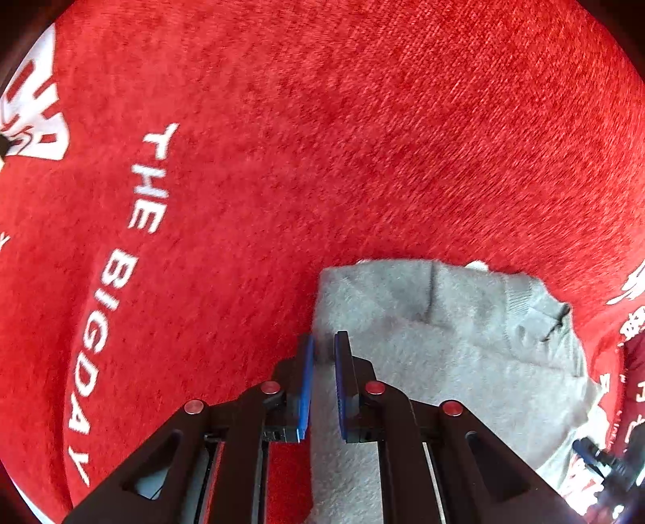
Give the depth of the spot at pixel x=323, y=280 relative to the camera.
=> In this image, the depth of the spot at pixel x=323, y=280 is roughly 5.8 inches.
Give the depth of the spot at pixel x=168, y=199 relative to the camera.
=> In this image, the depth of the spot at pixel x=168, y=199 is roughly 6.0 inches.
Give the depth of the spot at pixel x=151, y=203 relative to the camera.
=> In this image, the depth of the spot at pixel x=151, y=203 is roughly 5.9 inches.
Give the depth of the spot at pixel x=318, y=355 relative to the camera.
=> In this image, the depth of the spot at pixel x=318, y=355 is roughly 5.2 inches.
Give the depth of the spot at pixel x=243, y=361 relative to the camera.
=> In this image, the depth of the spot at pixel x=243, y=361 is roughly 5.3 inches.
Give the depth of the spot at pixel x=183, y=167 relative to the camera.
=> In this image, the depth of the spot at pixel x=183, y=167 is roughly 6.4 inches.
